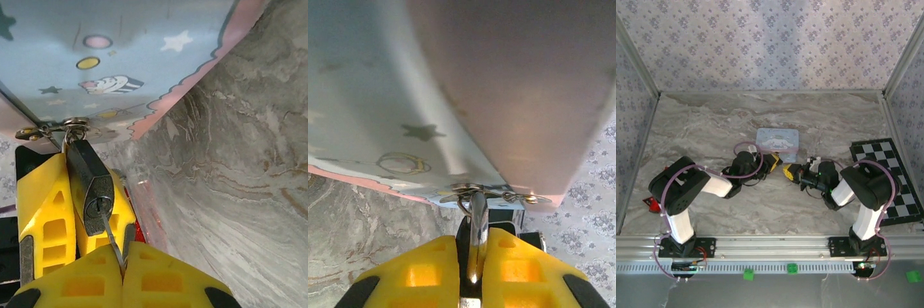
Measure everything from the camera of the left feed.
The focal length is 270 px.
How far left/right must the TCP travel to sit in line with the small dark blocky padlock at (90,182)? left: 1.2 centimetres
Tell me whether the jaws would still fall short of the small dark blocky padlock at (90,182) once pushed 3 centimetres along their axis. no
